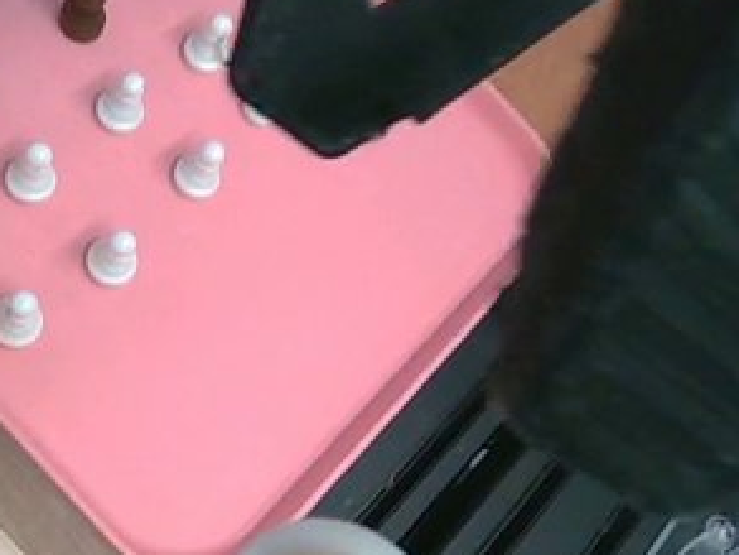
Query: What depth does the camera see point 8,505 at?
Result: 247 millimetres
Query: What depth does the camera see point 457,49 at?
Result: 101 millimetres
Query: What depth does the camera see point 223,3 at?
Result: 356 millimetres
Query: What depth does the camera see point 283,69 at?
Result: 95 millimetres
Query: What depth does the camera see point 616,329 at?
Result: 47 millimetres
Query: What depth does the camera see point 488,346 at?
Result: 364 millimetres
